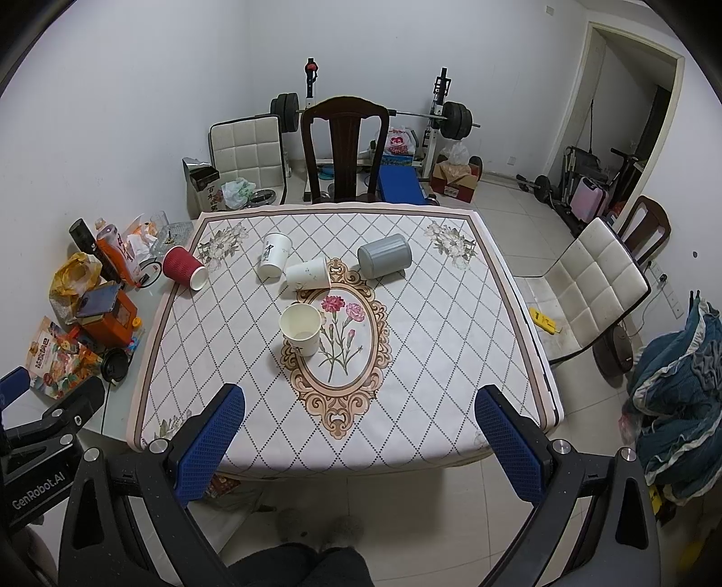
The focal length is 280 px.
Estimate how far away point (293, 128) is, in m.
1.75
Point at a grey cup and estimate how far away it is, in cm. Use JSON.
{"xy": [385, 254], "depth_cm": 59.8}
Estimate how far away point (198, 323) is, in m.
0.55
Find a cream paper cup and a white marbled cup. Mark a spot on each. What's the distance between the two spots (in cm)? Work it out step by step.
Cream paper cup: pixel (300, 328), depth ≈ 48.9 cm
White marbled cup: pixel (307, 272), depth ≈ 57.4 cm
Offset across the image ≈ 11.0 cm
Depth offset = 57.4 − 48.9 = 8.5 cm
Total distance = √(offset across the image² + depth offset²) = √(11.0² + 8.5²) = 13.9 cm
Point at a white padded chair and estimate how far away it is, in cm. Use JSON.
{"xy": [591, 280], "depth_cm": 82.8}
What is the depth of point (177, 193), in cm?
98.4
